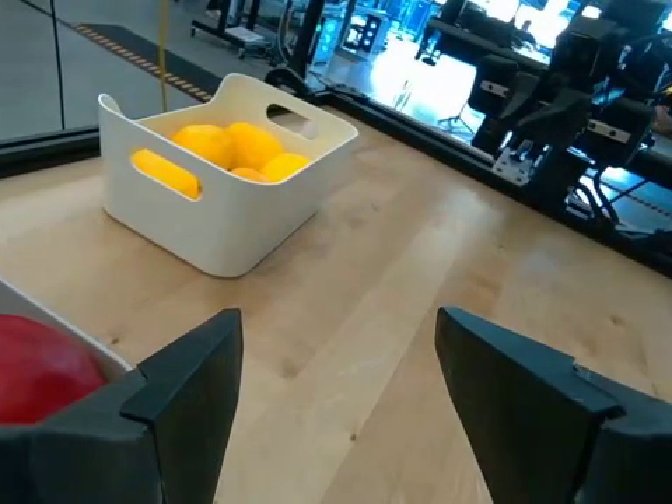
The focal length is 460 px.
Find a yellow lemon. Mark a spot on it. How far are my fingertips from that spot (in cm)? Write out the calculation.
Where the fingertips would meet: at (338, 335), depth: about 11.0 cm
Yellow lemon: at (203, 139), depth: about 37.3 cm
Forward = object depth - fingertip depth = 37.3 - 11.0 = 26.3 cm
Right of the fingertips: about -8.6 cm
Down from the fingertips: about -11.5 cm
Straight-line distance = sqrt(forward^2 + right^2 + down^2) = sqrt(26.3^2 + (-8.6)^2 + (-11.5)^2) = 30.0 cm
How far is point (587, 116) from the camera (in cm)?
45.4
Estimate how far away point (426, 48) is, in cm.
124.9
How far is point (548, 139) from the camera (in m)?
0.46
